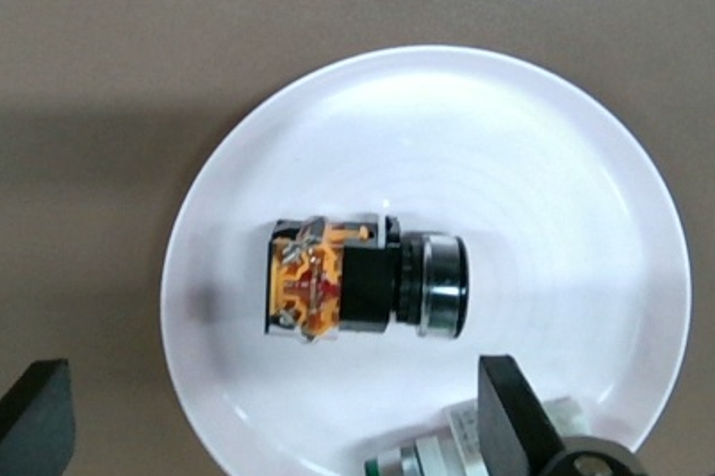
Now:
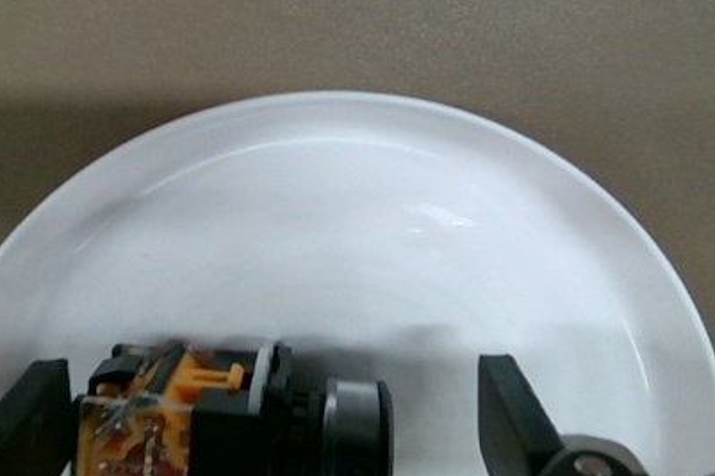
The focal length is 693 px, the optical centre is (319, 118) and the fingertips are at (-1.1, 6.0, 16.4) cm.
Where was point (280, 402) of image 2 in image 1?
[395, 247]
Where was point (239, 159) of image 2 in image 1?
[357, 93]
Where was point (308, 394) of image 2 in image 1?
[411, 243]
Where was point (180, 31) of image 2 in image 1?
[318, 9]
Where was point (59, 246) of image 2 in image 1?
[240, 158]
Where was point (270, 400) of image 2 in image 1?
[390, 242]
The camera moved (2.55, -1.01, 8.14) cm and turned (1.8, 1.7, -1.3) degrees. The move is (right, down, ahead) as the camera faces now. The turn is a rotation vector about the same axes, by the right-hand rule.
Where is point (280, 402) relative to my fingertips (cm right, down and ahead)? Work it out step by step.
Same point in image 1: (395, 247)
Lens distortion: small
Corrected for the turn = (395, 247) rotated by (-1.8, -1.7, 1.3) degrees = (371, 271)
Shift in y = 271 - 402 = -131 px
Pixels from centre = 271 - 118 = 153 px
Depth = (focal length · move down - pixels from centre · move ahead) / shift = (693 · (-1.01) - 153 · 8.14) / (-131) = (-699.93 - 1245.42) / (-131) = -1945.35 / (-131) = 14.8 cm
Right of the camera = (x - centre x) · depth / focal length = (280 - 319) · 14.8 / 693 = -0.8 cm
Down from the camera = (y - centre y) · depth / focal length = (402 - 118) · 14.8 / 693 = 6.1 cm
From the fingertips = (right, down, depth) - fingertips = (-0.8, 6.1, 14.8) - (-1.1, 6.0, 16.4) = (0.3, 0.1, -1.6) cm
Would the fingertips close on that exact spot? yes
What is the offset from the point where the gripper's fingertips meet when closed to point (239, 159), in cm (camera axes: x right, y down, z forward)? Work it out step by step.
Same point in image 1: (357, 93)
Lens distortion: small
Corrected for the turn = (357, 93) rotated by (-1.8, -1.7, 1.3) degrees = (337, 115)
Shift in x = 337 - 239 = 98 px
Pixels from centre = 337 - 319 = 18 px
Depth = (focal length · move right - pixels from centre · move ahead) / shift = (693 · 2.55 - 18 · 8.14) / 98 = (1767.15 - 146.52) / 98 = 1620.63 / 98 = 16.5 cm
Right of the camera = (x - centre x) · depth / focal length = (239 - 319) · 16.5 / 693 = -1.9 cm
Down from the camera = (y - centre y) · depth / focal length = (159 - 118) · 16.5 / 693 = 1.0 cm
From the fingertips = (right, down, depth) - fingertips = (-1.9, 1.0, 16.5) - (-1.1, 6.0, 16.4) = (-0.8, -5.0, 0.1) cm
Would the fingertips close on that exact spot? no
